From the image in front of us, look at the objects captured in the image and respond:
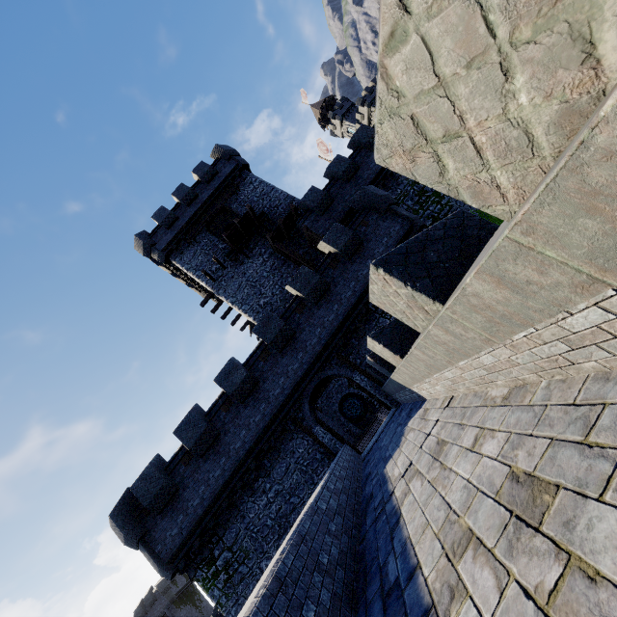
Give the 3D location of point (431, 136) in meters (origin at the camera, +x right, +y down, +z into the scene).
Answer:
(0.69, -0.96, 1.72)

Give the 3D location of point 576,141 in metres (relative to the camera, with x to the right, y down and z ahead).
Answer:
(0.95, -0.59, 1.09)

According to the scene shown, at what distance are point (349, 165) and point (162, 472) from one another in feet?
68.8

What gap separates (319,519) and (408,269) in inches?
167

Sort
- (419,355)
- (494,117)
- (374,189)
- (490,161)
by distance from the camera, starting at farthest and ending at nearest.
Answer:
(374,189) > (419,355) > (490,161) > (494,117)

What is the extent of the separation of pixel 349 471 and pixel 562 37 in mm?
10577

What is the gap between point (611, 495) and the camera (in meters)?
1.46

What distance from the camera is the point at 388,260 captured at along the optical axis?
12.2ft

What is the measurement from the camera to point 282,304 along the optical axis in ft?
71.3

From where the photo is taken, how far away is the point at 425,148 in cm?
182

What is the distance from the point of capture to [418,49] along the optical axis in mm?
1390

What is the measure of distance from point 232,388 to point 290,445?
3816mm

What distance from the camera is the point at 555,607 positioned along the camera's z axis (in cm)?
139

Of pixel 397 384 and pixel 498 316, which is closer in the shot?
pixel 498 316

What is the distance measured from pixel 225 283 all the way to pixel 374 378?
535 inches

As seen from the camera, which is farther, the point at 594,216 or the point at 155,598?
the point at 155,598

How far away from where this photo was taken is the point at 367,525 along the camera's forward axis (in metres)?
5.49

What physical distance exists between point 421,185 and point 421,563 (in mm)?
21808

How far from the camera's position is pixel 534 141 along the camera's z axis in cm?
141

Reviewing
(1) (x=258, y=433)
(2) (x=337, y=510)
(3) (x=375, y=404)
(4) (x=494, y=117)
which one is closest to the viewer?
(4) (x=494, y=117)

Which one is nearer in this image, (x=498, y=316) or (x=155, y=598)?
(x=498, y=316)

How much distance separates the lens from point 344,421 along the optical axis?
31.0 m

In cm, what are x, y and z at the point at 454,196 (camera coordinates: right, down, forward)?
(94, -72, 198)
